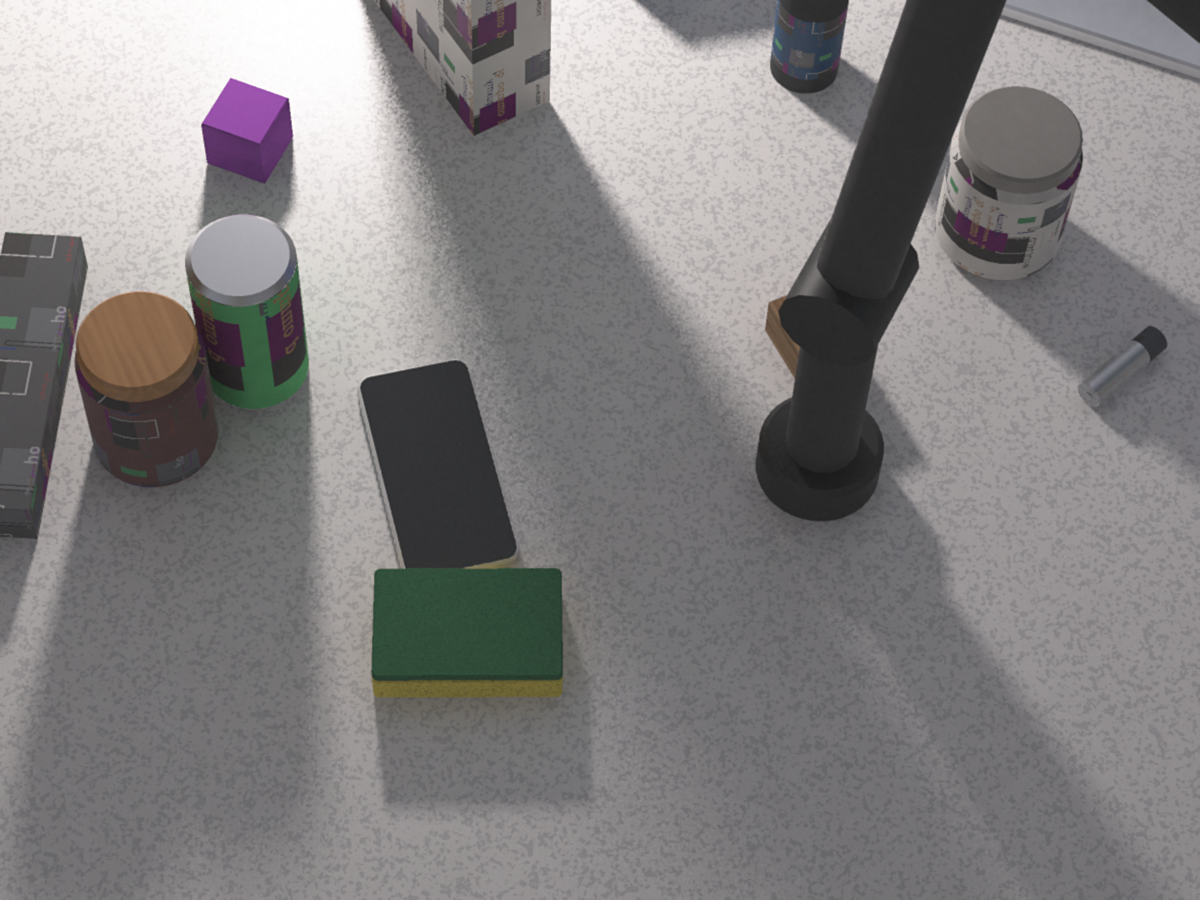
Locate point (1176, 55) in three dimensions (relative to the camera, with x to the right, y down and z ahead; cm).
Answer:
(39.0, -26.7, 189.0)

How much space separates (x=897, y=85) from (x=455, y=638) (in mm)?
449

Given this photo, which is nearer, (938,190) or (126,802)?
(126,802)

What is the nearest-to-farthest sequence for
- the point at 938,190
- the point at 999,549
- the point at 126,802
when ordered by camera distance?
the point at 126,802
the point at 999,549
the point at 938,190

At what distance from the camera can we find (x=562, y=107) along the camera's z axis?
1.868 m

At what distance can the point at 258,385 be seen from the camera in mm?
1710

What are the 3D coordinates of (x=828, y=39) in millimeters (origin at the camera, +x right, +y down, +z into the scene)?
(150, -270, 1835)

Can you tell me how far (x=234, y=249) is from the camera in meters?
1.651

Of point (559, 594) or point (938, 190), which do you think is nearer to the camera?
point (559, 594)

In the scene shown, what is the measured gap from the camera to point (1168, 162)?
1.857m

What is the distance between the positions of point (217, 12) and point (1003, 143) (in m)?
0.551

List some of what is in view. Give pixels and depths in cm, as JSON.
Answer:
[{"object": "jar", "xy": [1009, 183], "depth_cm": 171.6}, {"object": "sponge", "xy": [467, 632], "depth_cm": 162.7}]

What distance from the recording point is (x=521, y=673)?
161.4 cm

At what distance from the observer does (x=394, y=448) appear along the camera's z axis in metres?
1.716

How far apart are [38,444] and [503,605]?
30.0 centimetres

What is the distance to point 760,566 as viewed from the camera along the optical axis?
5.539ft

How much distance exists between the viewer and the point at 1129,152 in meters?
1.861

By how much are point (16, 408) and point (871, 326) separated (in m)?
0.531
